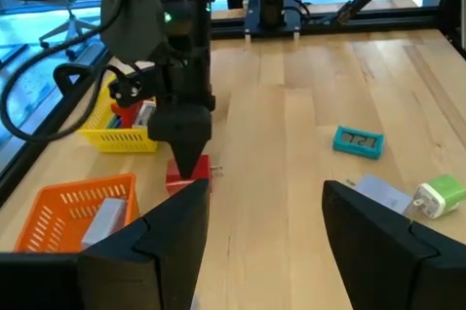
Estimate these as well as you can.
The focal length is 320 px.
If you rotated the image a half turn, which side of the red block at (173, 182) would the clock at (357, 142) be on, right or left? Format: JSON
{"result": "left"}
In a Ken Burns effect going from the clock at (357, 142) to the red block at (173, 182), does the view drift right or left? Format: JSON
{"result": "left"}
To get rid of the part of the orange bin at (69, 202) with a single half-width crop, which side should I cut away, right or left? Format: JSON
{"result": "left"}
